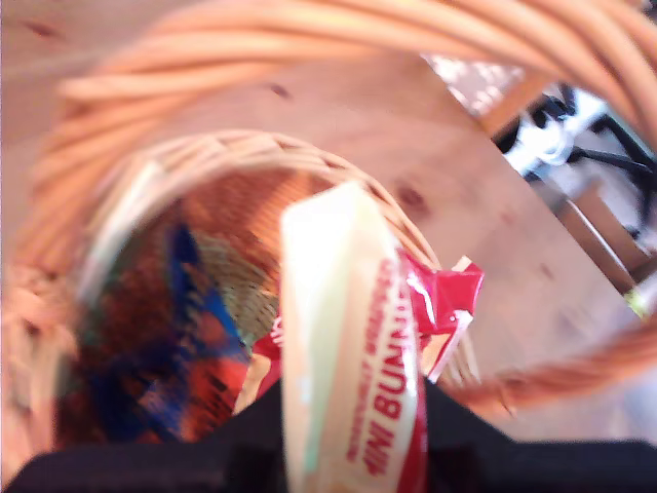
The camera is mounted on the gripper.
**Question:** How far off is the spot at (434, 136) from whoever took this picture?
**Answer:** approximately 476 mm

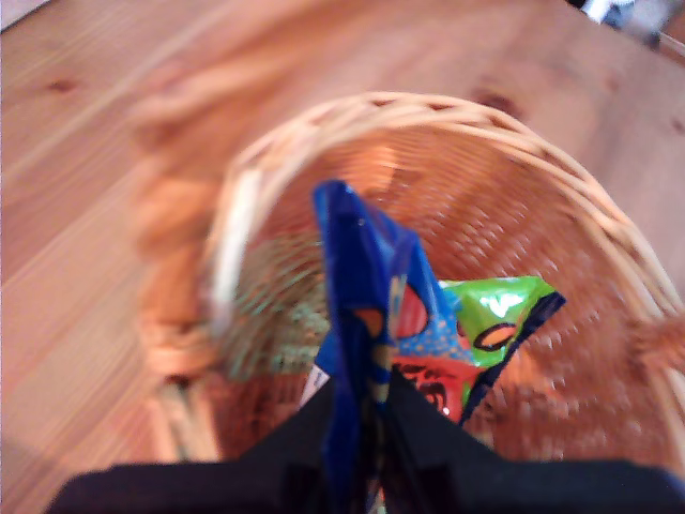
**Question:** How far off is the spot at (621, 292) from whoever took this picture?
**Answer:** approximately 188 mm

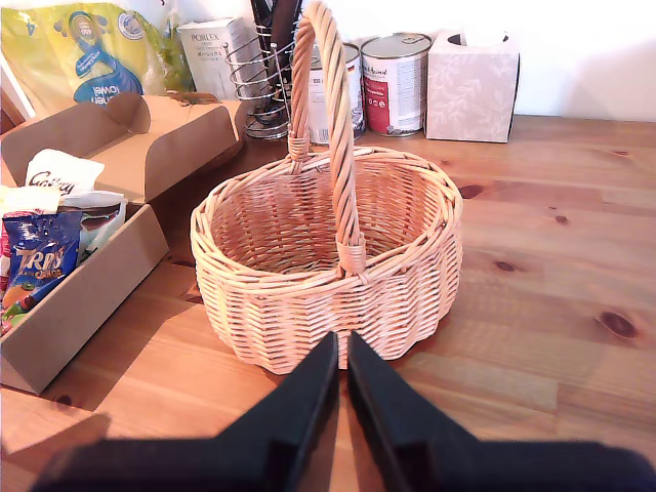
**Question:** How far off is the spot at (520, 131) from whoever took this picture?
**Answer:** approximately 663 mm

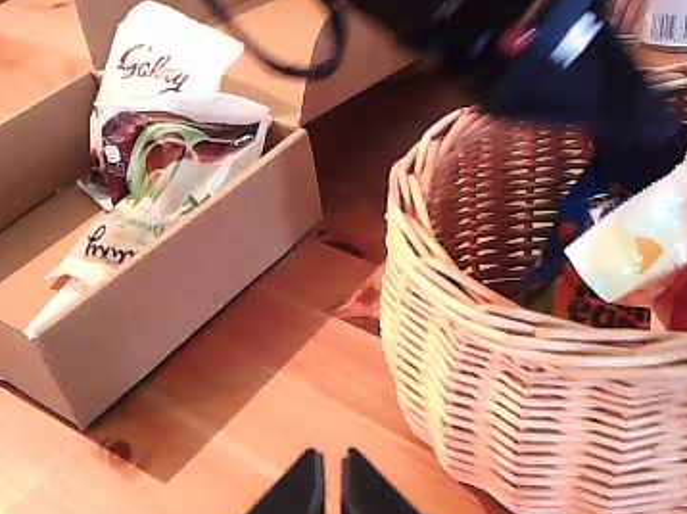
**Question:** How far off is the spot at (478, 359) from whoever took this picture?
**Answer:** approximately 291 mm

